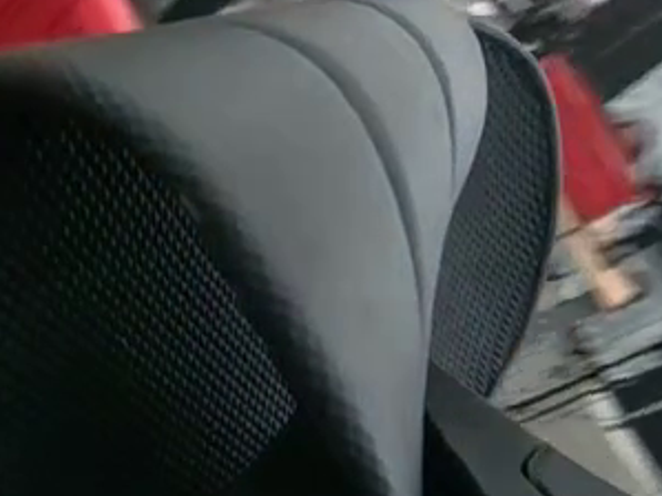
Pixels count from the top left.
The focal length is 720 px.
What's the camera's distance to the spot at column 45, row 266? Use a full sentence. The range from the camera to the spot at column 45, row 266 is 9.8 centimetres.
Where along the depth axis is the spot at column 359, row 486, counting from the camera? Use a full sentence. Along the camera's viewing axis, the spot at column 359, row 486 is 6.4 centimetres out.
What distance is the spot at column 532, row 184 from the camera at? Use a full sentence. In camera coordinates, the spot at column 532, row 184 has a depth of 14.9 centimetres.
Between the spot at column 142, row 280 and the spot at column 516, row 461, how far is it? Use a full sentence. The spot at column 516, row 461 and the spot at column 142, row 280 sit about 5.8 centimetres from each other.
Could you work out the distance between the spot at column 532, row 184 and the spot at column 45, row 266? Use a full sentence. The vector from the spot at column 532, row 184 to the spot at column 45, row 266 has a length of 9.7 centimetres.
